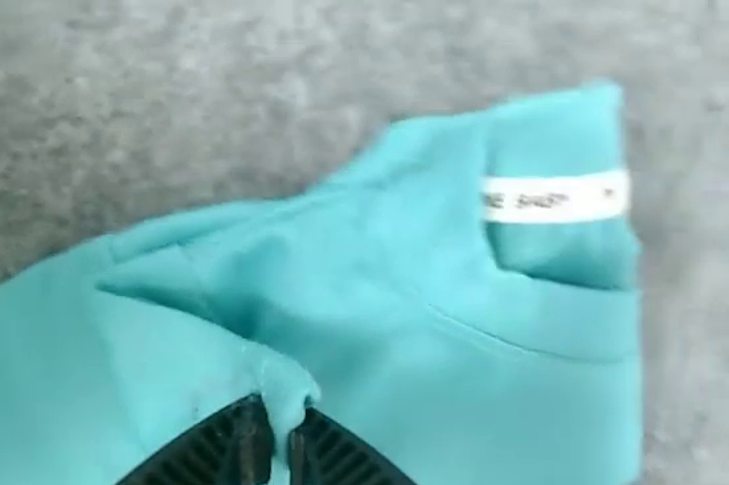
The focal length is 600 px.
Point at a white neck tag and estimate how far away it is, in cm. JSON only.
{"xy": [551, 200], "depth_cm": 14.2}
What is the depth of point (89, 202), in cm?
16.1
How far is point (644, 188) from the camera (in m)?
0.170
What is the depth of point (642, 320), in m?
0.181
